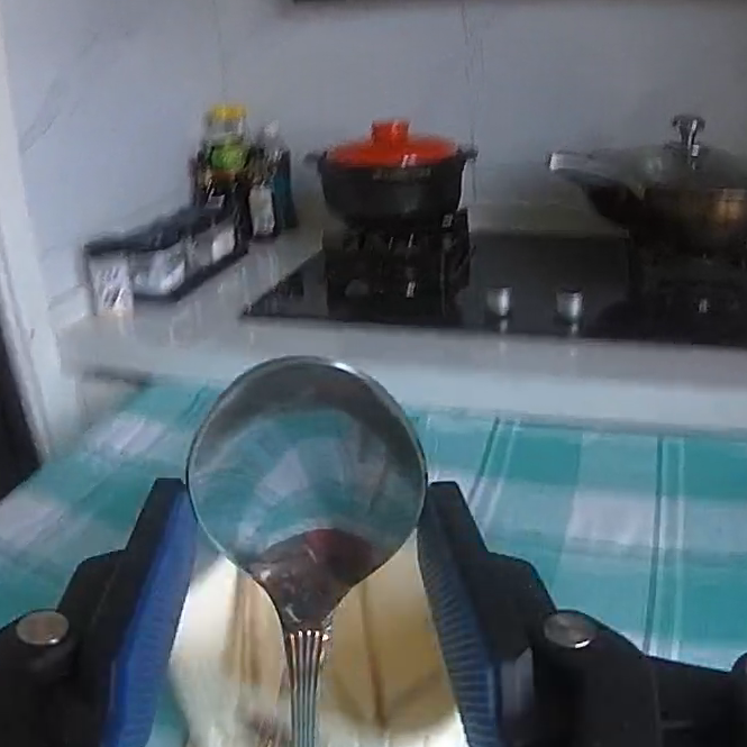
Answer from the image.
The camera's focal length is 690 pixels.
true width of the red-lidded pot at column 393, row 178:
207 mm
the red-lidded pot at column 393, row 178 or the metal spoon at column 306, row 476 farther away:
the red-lidded pot
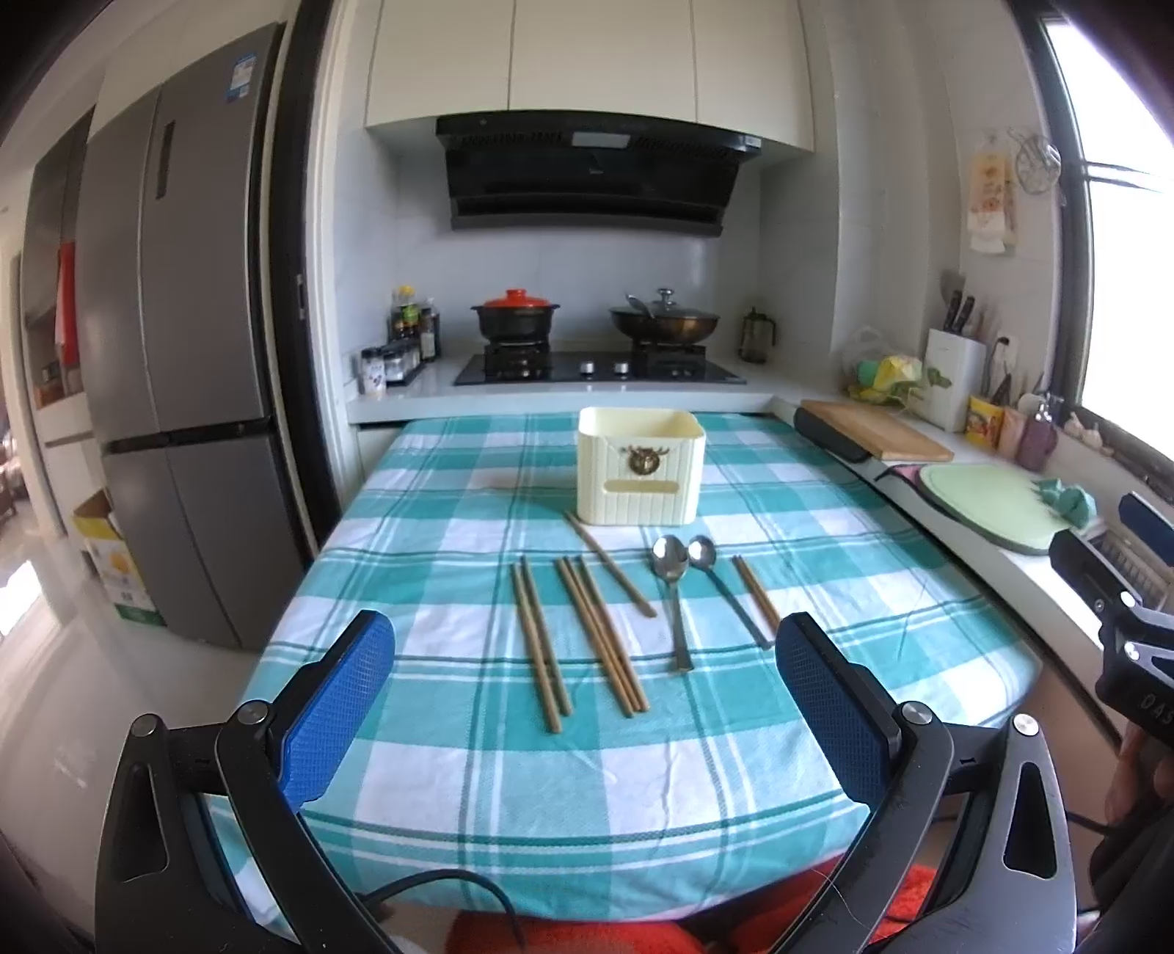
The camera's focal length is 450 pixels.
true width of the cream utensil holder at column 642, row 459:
159 mm
